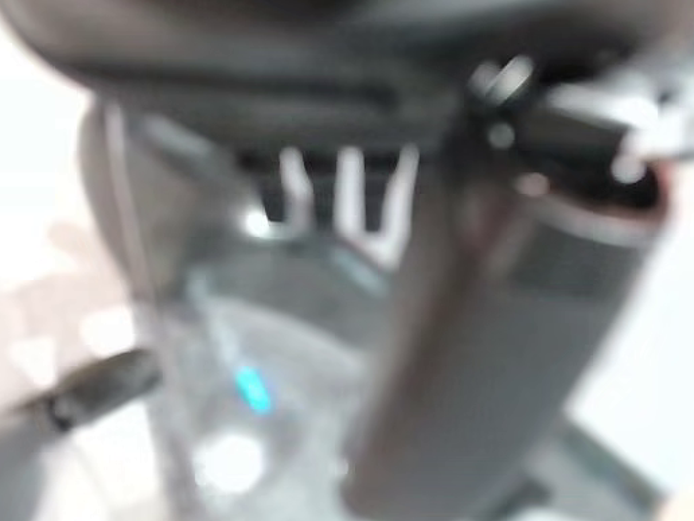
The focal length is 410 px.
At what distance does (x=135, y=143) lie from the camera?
9.04 inches

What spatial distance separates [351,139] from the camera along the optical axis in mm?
77

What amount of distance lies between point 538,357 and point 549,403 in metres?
0.012

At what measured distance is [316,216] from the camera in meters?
0.166

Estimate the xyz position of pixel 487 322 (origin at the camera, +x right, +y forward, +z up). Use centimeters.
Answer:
(2.2, 6.3, -1.0)

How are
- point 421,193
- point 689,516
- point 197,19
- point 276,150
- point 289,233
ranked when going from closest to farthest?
point 197,19 → point 421,193 → point 276,150 → point 289,233 → point 689,516

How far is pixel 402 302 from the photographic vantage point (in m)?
0.076

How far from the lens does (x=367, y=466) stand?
97 mm

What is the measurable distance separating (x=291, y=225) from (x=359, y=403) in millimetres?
135

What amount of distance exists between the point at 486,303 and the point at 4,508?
0.227 m

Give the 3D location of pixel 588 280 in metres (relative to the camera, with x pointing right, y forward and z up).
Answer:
(0.032, 0.054, -0.003)

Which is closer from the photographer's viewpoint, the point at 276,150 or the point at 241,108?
the point at 241,108

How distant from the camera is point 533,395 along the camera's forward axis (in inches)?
2.75

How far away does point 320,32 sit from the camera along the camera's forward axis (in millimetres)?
50

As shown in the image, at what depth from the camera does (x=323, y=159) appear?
0.128 metres

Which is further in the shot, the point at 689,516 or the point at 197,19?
the point at 689,516

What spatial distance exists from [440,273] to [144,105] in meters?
0.055

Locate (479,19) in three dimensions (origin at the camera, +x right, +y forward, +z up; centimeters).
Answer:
(1.5, 4.7, 2.8)

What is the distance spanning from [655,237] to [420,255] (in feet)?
0.109

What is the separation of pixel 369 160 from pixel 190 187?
144 mm

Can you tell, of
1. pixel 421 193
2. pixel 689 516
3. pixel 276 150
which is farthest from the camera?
pixel 689 516

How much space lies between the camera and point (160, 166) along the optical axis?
0.231 m

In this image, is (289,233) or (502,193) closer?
(502,193)
